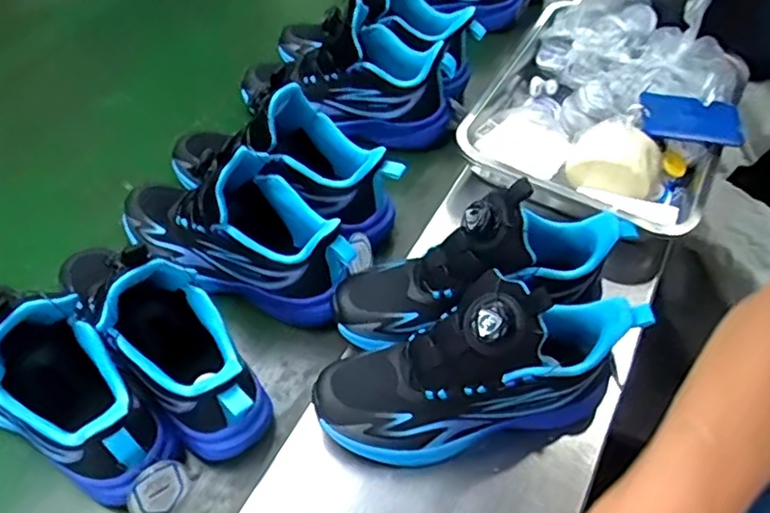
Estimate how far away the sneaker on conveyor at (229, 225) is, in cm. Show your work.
Edge pixels: (129, 195), (332, 322)
Real span ≈ 22.0 cm
Span in the image = √((332 − 129)² + (322 − 195)²) = 239 px
Focal length ≈ 610 px
Distance from the camera = focal length × real span / span in the image = 610 × 22.0 / 239 = 56.2 cm
